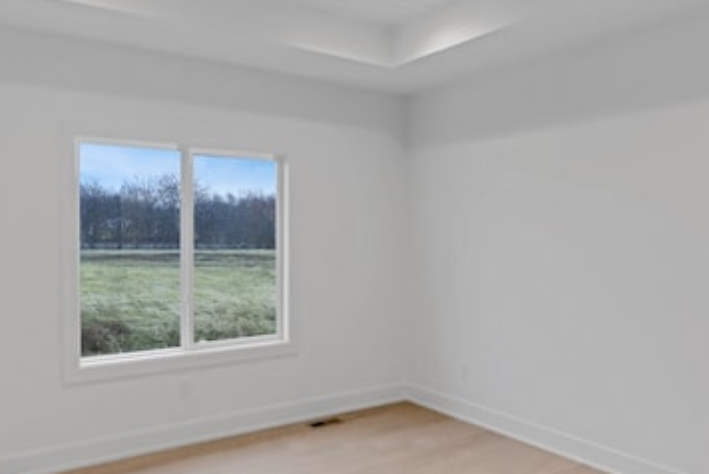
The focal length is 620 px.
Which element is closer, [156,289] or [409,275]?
[156,289]

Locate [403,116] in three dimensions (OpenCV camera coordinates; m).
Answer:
(0.42, -1.01, 5.17)

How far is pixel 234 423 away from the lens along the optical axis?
432 cm

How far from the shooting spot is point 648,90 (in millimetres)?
3344

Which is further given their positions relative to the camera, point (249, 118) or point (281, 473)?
point (249, 118)

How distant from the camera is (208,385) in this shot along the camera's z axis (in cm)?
426

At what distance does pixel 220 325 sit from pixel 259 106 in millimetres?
1578

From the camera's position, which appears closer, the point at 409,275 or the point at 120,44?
the point at 120,44

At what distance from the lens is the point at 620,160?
3495 mm

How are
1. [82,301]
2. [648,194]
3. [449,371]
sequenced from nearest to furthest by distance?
[648,194]
[82,301]
[449,371]

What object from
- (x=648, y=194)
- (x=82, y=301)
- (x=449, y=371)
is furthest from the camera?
(x=449, y=371)

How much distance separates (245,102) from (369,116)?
1051 millimetres

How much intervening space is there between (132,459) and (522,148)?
126 inches

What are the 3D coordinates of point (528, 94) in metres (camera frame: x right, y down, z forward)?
(1.18, -0.96, 4.08)

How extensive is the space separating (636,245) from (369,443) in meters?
2.11

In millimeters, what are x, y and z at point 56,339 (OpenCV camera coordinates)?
(-1725, 601, 3766)

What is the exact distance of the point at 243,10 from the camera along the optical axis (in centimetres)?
371

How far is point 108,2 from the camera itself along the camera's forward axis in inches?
131

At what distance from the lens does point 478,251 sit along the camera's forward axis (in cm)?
448

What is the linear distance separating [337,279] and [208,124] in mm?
1496

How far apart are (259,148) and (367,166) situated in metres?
0.93

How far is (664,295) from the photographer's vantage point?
3.24 meters

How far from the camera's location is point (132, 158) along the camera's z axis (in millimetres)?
4169
